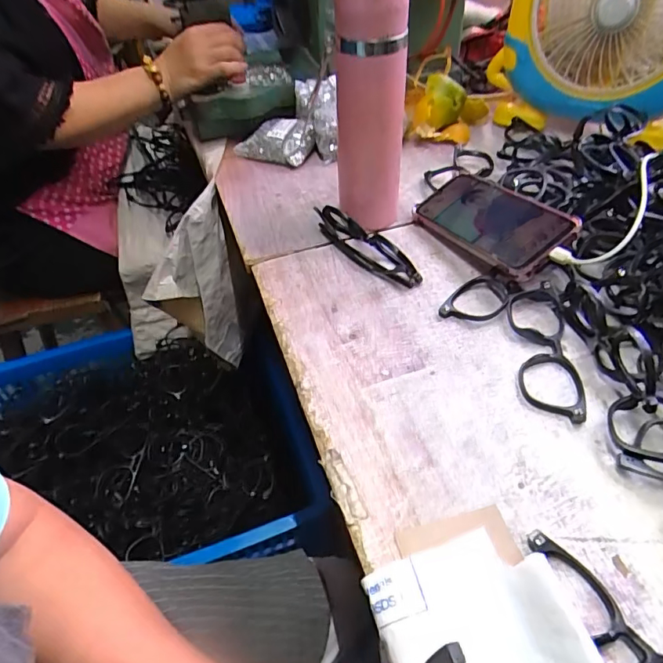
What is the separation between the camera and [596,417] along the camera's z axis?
37.7 centimetres

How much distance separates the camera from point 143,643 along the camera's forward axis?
0.283m

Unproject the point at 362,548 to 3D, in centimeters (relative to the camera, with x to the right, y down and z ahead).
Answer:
(2.0, 14.0, 32.3)

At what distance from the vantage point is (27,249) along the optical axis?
0.763 m

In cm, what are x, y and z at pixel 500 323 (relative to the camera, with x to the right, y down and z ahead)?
(15.1, -0.7, 44.6)

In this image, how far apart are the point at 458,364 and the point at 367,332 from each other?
85 millimetres

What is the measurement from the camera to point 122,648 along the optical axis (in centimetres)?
27.6

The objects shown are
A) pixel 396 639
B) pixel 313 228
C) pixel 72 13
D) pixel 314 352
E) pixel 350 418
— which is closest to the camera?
pixel 396 639

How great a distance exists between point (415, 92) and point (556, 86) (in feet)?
0.621

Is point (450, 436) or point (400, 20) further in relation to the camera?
point (400, 20)

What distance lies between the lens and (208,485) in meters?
0.771

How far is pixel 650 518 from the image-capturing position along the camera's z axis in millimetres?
327

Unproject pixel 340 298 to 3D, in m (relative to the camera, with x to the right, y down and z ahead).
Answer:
(0.009, -0.032, 0.481)

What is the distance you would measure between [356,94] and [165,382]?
0.600m

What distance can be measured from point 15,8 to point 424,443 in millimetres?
683

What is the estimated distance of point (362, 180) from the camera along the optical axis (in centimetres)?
52.2

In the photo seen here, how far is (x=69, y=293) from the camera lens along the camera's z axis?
0.850 meters

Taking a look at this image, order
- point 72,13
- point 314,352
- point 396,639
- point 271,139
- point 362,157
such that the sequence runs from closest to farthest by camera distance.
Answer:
point 396,639
point 314,352
point 362,157
point 271,139
point 72,13

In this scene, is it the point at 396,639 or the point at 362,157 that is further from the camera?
the point at 362,157

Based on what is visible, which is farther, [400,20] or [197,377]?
[197,377]

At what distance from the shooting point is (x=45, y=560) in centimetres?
28.9

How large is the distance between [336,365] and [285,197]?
0.893ft

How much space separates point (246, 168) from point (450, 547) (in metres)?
0.531
